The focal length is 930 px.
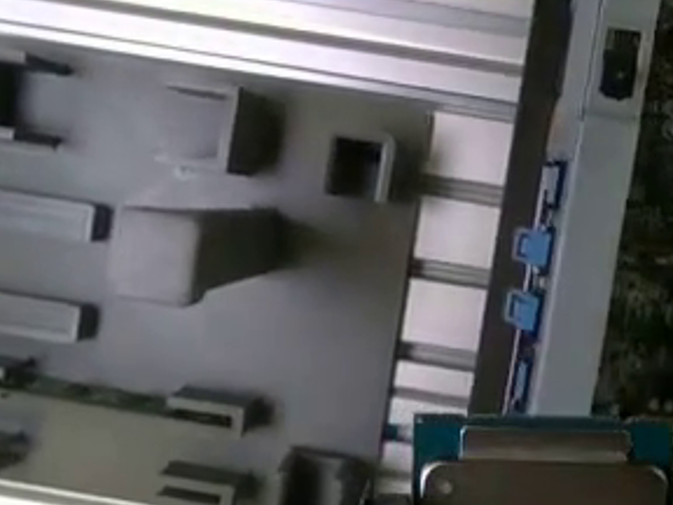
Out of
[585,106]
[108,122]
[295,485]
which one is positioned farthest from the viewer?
[108,122]

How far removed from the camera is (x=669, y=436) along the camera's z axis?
158 millimetres

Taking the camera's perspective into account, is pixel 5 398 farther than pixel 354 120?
Yes

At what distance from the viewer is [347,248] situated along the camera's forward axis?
434 millimetres

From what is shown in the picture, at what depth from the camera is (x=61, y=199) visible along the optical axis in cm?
44.5

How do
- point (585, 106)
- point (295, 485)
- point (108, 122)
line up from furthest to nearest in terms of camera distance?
point (108, 122) > point (295, 485) > point (585, 106)

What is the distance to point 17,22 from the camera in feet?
1.51

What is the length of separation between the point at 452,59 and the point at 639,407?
180 mm

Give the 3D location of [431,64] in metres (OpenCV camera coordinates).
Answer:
(0.044, -0.088, 0.428)

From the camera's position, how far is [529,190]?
0.41m

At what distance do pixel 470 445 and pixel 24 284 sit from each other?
0.34m

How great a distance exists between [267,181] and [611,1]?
0.723ft

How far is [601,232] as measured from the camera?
0.830ft

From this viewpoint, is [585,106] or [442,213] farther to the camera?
[442,213]

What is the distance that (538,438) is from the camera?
15.8 cm

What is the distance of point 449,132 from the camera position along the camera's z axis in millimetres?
428

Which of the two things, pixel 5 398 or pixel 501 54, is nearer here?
pixel 501 54

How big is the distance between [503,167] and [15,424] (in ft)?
0.85

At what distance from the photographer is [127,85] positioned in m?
0.45

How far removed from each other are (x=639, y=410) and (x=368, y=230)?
0.484 feet

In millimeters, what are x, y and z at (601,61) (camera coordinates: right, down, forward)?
(74, -53, 251)

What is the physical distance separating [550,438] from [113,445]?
0.34 m

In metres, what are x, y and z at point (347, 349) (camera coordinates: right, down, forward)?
(0.006, 0.045, 0.437)
